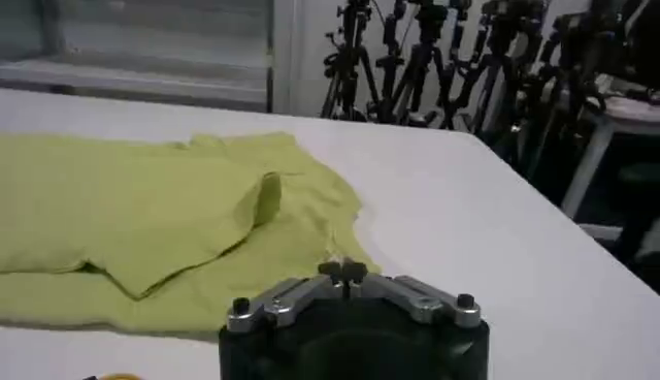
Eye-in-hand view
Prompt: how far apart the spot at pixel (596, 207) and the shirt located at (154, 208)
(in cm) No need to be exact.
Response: Somewhere around 174 centimetres.

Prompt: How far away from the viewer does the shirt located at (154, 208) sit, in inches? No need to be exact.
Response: It's about 13 inches away.

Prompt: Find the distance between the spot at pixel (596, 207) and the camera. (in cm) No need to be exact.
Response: 147 centimetres.

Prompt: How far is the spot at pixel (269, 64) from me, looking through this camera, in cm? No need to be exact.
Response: Estimated at 97 centimetres.

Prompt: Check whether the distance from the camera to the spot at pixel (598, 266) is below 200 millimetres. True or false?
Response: false

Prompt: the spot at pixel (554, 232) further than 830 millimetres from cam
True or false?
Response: false

